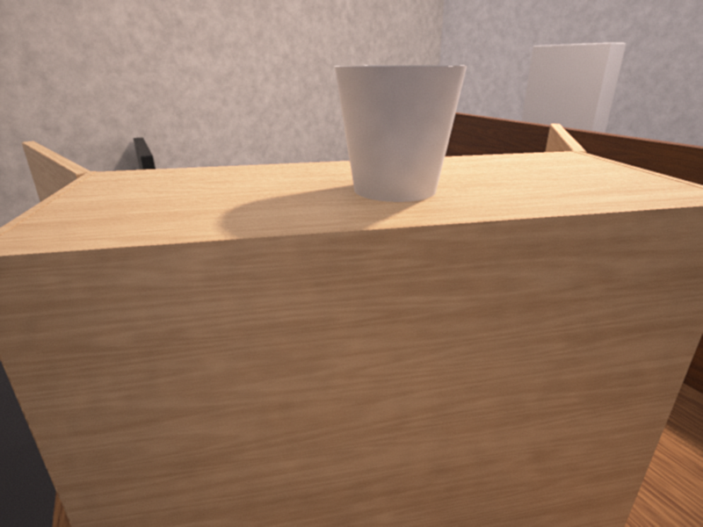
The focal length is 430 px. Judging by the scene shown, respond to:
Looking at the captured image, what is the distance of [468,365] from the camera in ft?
1.061

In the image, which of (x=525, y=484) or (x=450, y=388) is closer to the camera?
(x=450, y=388)

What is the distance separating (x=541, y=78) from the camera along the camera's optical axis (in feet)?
6.546

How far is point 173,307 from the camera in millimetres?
259

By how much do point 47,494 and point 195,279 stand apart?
145.5cm

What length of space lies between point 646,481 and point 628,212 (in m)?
0.460

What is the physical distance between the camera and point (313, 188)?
349 millimetres

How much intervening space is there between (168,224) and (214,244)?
4.6 cm

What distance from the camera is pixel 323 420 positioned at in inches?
12.54

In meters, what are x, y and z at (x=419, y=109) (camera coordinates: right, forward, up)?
(0.044, 0.279, 0.099)

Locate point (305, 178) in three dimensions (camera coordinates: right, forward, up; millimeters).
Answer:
(-40, 378, 74)

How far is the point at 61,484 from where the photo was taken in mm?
297

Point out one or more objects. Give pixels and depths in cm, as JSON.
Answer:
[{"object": "cup", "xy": [398, 126], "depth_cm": 28.4}]

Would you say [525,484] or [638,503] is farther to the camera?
[638,503]

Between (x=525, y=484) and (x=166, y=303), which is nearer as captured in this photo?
(x=166, y=303)

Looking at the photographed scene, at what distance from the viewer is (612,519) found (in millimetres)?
451

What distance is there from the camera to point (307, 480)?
13.42 inches

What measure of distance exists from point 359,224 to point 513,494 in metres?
0.308
